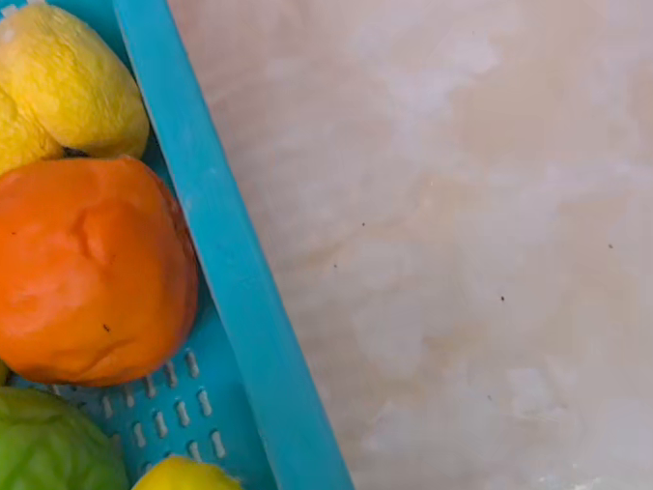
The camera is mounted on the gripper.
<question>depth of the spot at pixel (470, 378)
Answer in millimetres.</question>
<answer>228</answer>
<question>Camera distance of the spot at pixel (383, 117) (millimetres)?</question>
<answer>273</answer>
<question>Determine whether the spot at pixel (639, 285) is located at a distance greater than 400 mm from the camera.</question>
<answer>no</answer>
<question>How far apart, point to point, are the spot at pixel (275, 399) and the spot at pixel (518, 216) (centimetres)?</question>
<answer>14.9</answer>
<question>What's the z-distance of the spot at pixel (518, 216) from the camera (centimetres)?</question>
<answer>24.7</answer>
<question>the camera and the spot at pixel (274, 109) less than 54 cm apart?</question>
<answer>yes</answer>
